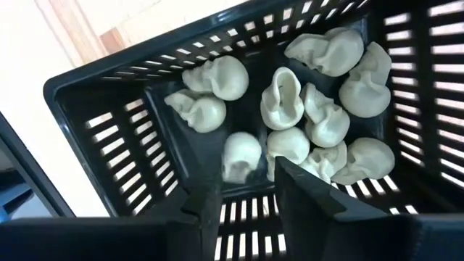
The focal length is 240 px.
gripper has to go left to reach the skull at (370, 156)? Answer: No.
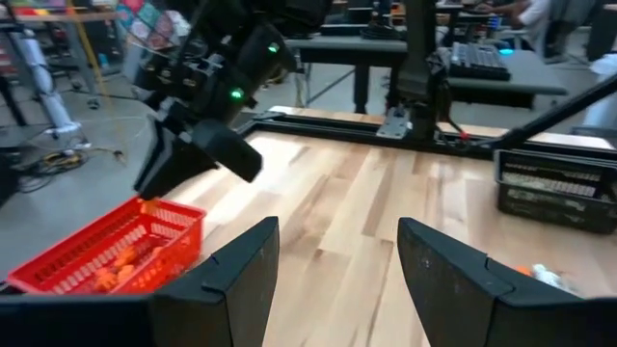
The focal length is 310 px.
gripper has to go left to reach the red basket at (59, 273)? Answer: Yes.
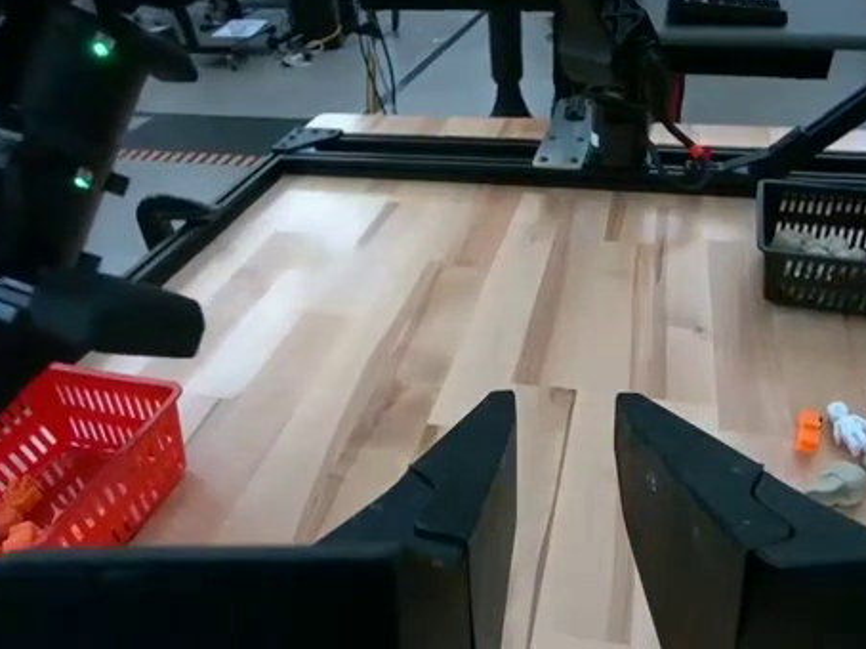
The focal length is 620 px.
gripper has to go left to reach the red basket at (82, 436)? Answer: Yes.
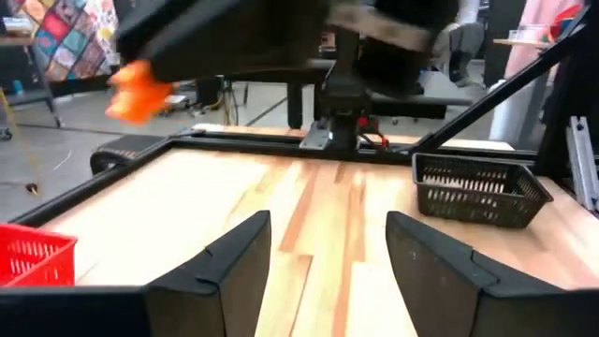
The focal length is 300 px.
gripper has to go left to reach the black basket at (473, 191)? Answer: No.
